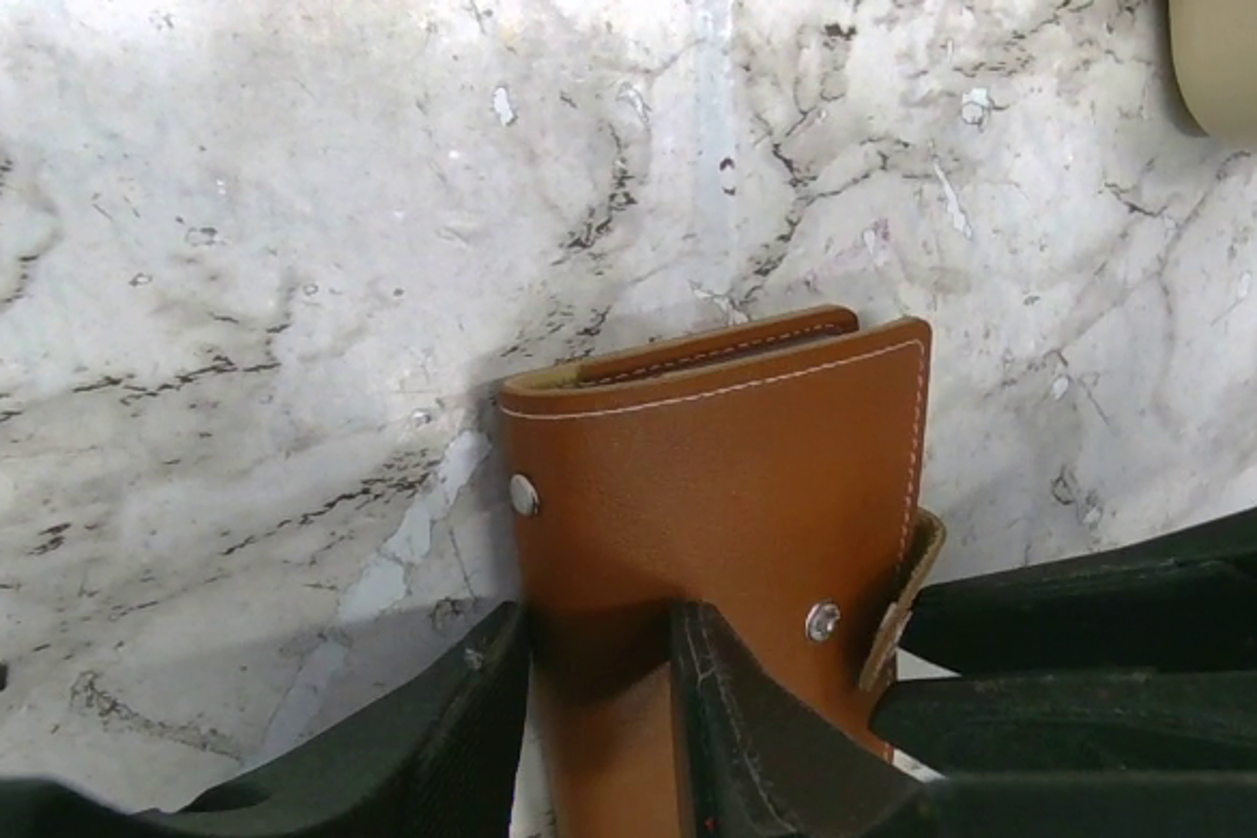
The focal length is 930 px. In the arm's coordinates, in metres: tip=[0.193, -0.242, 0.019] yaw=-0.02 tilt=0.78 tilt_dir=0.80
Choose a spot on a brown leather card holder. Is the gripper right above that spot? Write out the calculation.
Brown leather card holder: pixel (714, 450)
Where the gripper would land: (599, 622)
Error right in the picture ≈ 0.016 m
Error up in the picture ≈ 0.027 m
Picture right, in the arm's axes = (cos(yaw), sin(yaw)) = (cos(-0.02), sin(-0.02)) = (1.000, -0.020)
Picture up, in the arm's axes = (-sin(yaw), cos(yaw)) = (0.020, 1.000)
Move = error right × picture right + error up × picture up = 0.016 × (1.000, -0.020) + 0.027 × (0.020, 1.000) = (0.017, 0.027) m
Goal = tip + move = (0.193, -0.242) + (0.017, 0.027) = (0.210, -0.215) m
Distance to move = √(0.017² + 0.027²) = 0.032 m
Lined up (within 0.02 m)? 0.032 ≥ 0.02, so no
